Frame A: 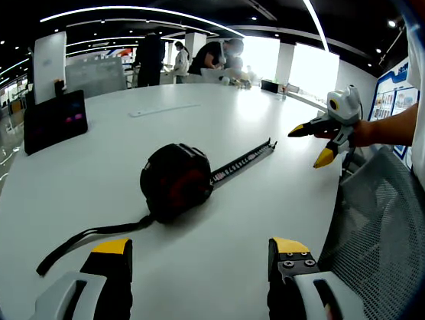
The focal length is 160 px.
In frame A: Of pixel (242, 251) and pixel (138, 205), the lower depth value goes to pixel (242, 251).
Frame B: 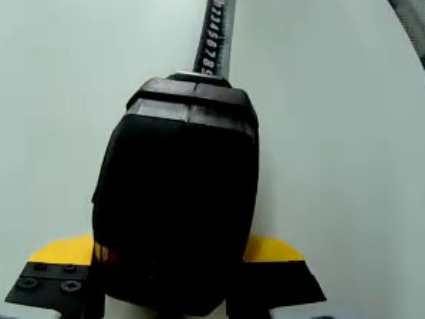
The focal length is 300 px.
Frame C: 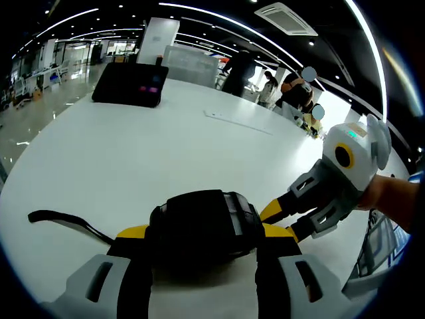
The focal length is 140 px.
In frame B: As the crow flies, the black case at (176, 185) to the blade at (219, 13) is 19.8 centimetres.
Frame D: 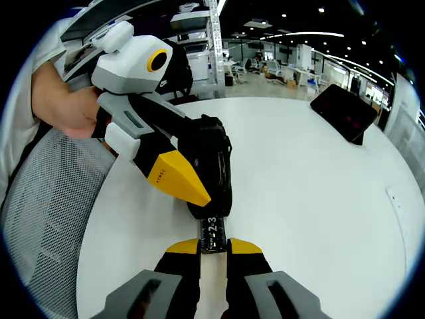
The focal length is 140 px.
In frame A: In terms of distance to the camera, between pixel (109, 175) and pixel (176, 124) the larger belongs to pixel (176, 124).
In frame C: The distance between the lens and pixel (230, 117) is 53.3 centimetres.
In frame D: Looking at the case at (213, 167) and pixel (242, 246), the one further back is the case at (213, 167).
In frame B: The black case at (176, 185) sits 7.2 centimetres from the camera.
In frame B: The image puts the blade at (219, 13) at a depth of 22.5 centimetres.
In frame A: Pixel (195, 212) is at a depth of 21.5 centimetres.
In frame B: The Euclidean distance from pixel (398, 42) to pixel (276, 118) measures 18.2 centimetres.
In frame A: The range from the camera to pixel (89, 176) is 23.4 centimetres.
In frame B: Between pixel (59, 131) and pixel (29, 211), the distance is 5.7 centimetres.
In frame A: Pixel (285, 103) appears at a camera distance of 117.8 centimetres.
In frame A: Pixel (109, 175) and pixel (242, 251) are 25.0 centimetres apart.
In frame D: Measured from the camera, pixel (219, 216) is 13.1 centimetres away.
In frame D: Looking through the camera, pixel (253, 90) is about 277.6 centimetres away.
